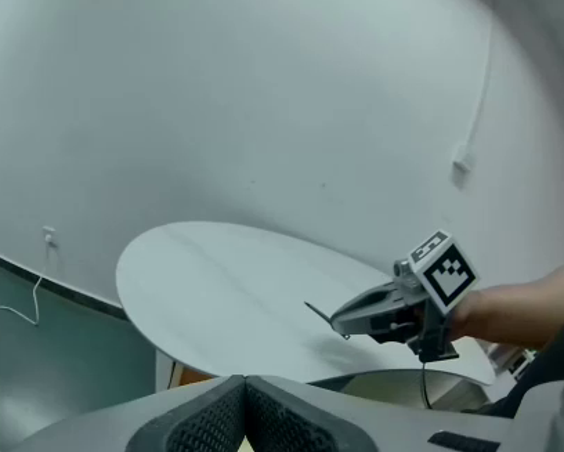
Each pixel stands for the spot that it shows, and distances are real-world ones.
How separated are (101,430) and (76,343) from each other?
1.22 meters

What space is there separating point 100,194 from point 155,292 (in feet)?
2.49

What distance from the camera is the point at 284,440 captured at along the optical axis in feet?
0.19

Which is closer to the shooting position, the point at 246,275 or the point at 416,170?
the point at 246,275

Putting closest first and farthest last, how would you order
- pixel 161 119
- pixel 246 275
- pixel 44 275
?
pixel 246 275
pixel 161 119
pixel 44 275

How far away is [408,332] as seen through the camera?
24.4cm

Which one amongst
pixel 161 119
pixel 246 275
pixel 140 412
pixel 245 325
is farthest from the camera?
pixel 161 119

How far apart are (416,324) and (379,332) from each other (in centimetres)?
4.9

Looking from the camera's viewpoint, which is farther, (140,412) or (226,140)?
(226,140)

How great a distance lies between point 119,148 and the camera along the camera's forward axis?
0.67 meters

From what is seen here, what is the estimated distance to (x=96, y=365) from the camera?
0.58m

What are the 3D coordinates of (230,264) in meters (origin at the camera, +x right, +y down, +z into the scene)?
(-0.114, 0.084, 0.447)

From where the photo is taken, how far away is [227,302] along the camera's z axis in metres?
0.33

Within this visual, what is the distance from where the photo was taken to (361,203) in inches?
32.08

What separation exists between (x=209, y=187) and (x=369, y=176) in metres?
0.59

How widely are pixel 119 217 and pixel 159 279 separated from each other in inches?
26.03

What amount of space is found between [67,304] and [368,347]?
1491mm

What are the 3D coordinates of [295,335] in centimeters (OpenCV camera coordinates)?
(2.7, 17.7, 31.6)

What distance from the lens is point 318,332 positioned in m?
0.34

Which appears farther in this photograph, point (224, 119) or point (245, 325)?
point (224, 119)

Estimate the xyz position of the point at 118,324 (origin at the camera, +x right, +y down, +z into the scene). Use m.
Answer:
(-0.902, 0.517, 0.840)

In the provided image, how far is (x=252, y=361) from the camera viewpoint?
23.2 cm

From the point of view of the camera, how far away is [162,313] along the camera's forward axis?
0.24 m
